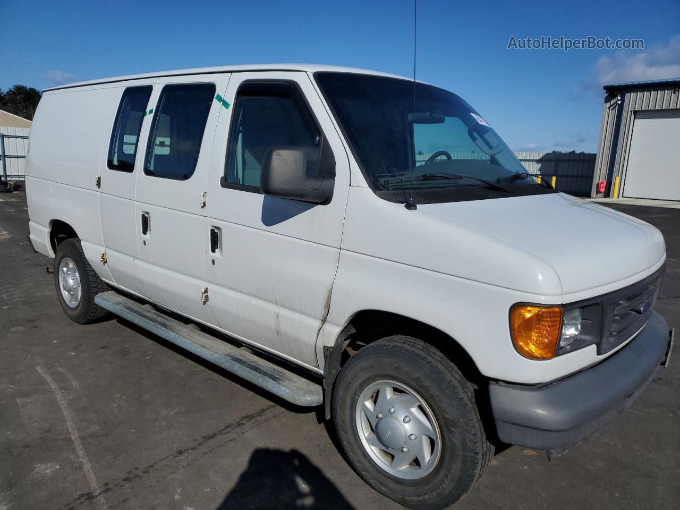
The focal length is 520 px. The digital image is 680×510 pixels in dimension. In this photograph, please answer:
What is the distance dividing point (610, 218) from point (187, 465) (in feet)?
9.58

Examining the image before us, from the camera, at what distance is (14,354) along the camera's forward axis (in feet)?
15.5

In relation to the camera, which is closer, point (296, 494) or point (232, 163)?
point (296, 494)

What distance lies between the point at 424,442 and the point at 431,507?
1.13ft

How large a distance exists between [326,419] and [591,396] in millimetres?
1780

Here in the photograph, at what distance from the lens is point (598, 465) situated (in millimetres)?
3234

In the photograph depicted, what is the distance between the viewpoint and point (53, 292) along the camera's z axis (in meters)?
6.72

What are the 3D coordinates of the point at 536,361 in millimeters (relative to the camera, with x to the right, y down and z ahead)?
(852, 463, 2262)

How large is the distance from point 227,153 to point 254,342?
1.28m

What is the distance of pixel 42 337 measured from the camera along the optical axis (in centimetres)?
513

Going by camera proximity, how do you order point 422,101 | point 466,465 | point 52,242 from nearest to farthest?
point 466,465, point 422,101, point 52,242

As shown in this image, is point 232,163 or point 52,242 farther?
point 52,242

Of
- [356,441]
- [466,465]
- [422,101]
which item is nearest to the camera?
[466,465]

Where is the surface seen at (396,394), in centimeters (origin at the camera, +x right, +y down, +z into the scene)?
(30, 74, 275)

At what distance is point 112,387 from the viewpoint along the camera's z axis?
412 centimetres

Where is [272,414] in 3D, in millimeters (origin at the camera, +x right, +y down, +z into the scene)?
(-490, 1154, 3764)

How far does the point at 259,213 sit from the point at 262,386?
1.08 meters

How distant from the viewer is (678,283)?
756 centimetres

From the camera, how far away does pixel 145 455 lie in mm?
3227

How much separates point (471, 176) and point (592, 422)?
154 centimetres

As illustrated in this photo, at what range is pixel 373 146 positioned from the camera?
296 cm

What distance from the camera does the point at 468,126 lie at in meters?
3.76

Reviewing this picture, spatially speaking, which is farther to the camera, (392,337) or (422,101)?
(422,101)
